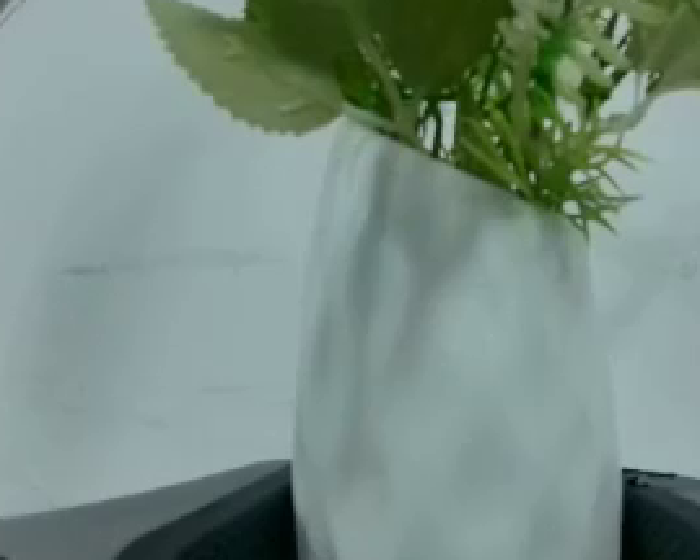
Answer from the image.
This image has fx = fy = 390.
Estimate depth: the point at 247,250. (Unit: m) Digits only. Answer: 0.352
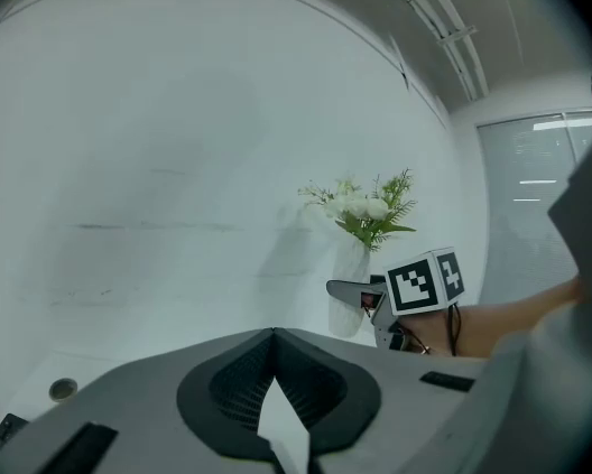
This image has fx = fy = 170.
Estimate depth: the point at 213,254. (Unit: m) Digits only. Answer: 0.336
